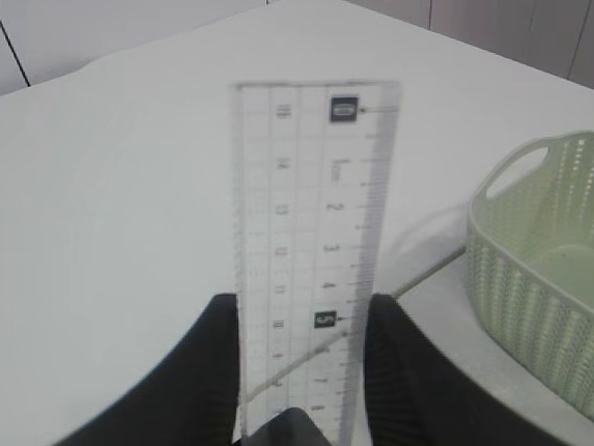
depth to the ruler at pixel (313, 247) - 112 mm.
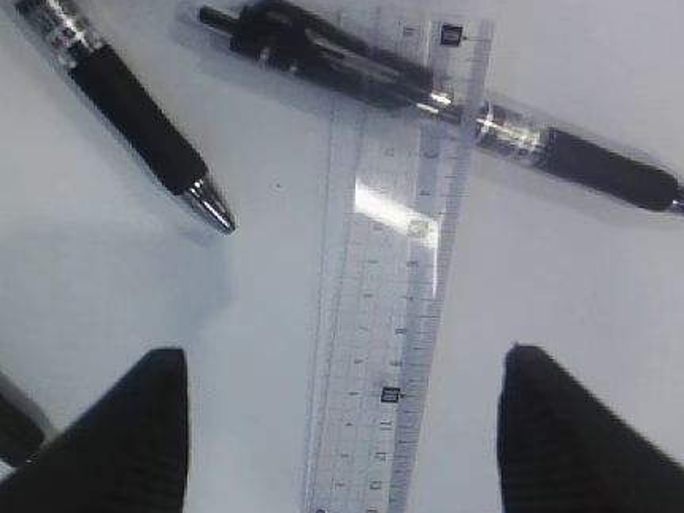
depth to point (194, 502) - 227 mm.
